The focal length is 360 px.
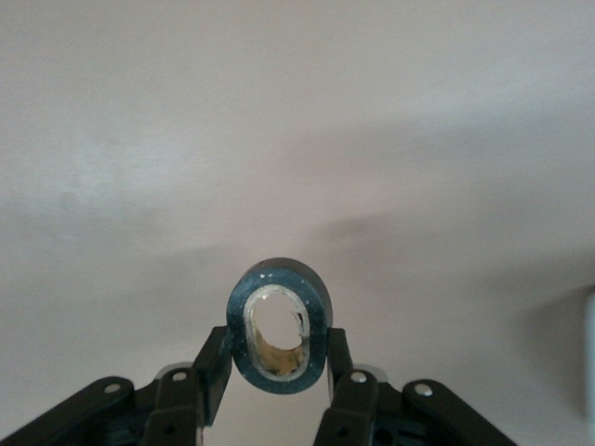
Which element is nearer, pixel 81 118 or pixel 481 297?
pixel 81 118

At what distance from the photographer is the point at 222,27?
23.1 centimetres

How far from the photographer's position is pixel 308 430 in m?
0.290

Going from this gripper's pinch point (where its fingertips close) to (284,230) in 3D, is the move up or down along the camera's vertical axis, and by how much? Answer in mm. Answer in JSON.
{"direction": "up", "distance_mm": 59}

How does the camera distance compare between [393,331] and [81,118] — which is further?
[393,331]

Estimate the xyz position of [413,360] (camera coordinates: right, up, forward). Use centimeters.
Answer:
(8.8, -10.4, 28.0)

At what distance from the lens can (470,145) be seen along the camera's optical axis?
250mm

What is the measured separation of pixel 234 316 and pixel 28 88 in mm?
215

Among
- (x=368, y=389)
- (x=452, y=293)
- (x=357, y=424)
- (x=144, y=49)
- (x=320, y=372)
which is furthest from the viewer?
(x=452, y=293)

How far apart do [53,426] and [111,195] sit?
0.187m

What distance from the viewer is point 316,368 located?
15.2 cm

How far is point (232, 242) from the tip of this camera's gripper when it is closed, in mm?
114

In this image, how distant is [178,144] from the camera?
244mm

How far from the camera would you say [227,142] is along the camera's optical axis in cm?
24.5

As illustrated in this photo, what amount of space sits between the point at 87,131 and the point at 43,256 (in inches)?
3.81

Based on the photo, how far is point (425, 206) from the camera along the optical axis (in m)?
0.257

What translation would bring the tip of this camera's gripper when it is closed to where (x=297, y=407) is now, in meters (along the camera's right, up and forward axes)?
(0.008, -0.081, 0.121)

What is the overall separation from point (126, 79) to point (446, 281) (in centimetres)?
26.5

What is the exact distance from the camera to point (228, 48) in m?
0.233

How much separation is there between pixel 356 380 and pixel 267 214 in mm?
158

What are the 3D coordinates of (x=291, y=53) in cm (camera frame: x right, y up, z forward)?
(-0.6, 11.4, 23.5)

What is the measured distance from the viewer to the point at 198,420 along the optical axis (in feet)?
0.298

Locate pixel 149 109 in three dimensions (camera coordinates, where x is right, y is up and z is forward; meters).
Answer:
(-0.101, 0.079, 0.239)

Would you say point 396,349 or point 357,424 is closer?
point 357,424

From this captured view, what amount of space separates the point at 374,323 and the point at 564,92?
0.688 ft

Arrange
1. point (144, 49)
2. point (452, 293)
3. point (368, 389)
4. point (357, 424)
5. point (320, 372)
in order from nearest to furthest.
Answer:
point (357, 424), point (368, 389), point (320, 372), point (144, 49), point (452, 293)

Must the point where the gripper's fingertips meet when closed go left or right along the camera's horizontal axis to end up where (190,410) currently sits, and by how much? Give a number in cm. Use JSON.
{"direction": "left", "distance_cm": 1.8}
